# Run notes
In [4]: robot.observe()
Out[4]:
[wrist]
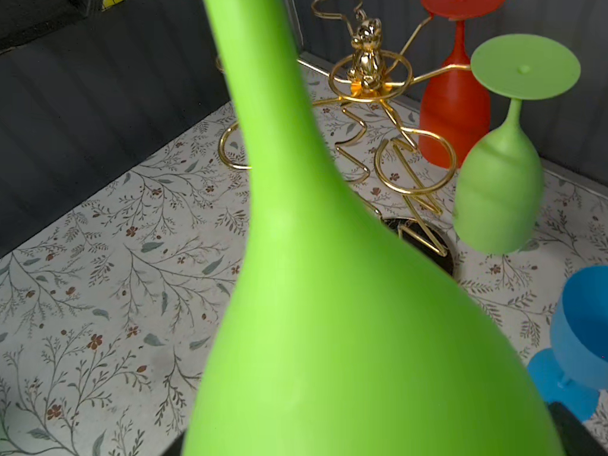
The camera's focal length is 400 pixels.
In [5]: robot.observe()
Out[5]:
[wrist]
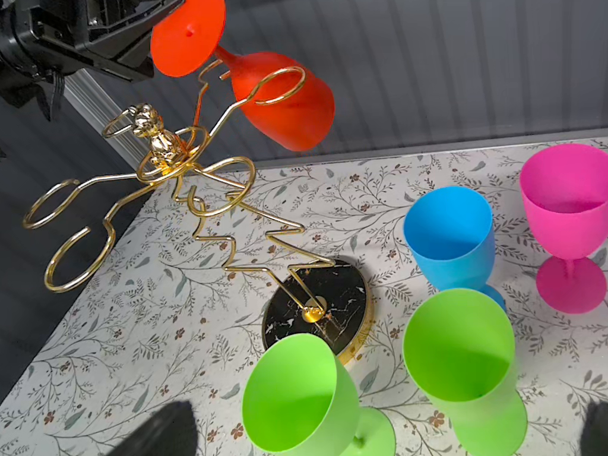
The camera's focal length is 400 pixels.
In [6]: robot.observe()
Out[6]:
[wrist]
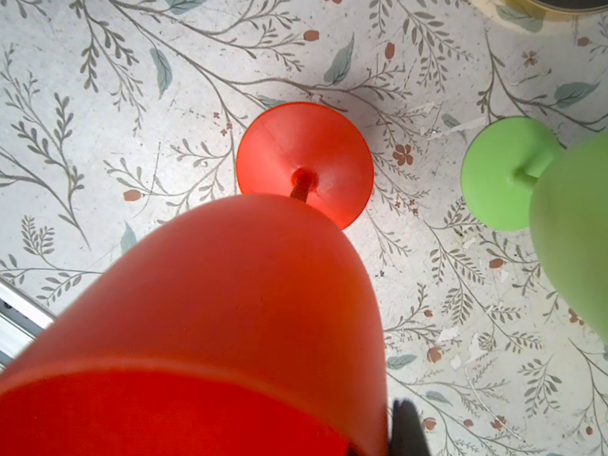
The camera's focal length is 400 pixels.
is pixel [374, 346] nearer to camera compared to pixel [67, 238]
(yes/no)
Yes.
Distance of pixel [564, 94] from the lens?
23.4 cm, roughly.
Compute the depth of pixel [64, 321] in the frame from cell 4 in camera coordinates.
I'd say 62.1 cm.
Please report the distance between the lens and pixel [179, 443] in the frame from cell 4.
Its depth is about 9.2 cm.
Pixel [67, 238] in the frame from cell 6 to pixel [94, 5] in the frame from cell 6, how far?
~13.6 cm
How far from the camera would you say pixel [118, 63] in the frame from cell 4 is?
73.9 cm from the camera.
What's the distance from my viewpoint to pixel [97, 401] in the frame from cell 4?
Roughly 54.2 cm.
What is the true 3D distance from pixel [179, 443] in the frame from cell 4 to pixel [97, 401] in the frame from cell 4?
About 51.5 cm, straight-line.
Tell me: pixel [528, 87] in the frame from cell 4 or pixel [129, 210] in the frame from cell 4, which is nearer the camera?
Pixel [528, 87] in the frame from cell 4 is nearer.
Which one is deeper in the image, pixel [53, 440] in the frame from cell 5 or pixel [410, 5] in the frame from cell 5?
pixel [53, 440] in the frame from cell 5
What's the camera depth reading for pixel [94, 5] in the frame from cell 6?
I'd say 25.3 cm.
